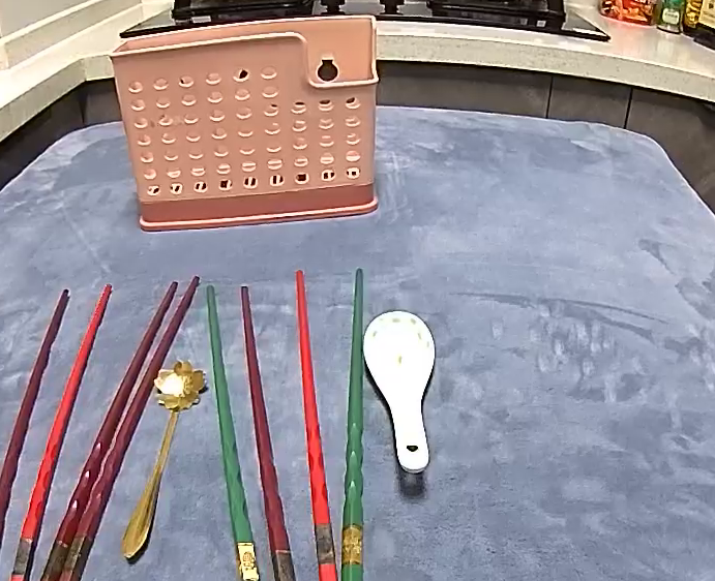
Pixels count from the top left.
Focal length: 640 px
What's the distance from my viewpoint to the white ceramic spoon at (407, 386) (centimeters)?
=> 32.4
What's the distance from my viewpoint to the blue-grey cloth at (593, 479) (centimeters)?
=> 28.1
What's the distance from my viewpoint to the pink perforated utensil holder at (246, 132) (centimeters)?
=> 44.9
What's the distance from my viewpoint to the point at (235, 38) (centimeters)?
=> 40.5
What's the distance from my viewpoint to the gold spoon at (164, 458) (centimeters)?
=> 30.0
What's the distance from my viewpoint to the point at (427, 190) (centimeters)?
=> 52.9
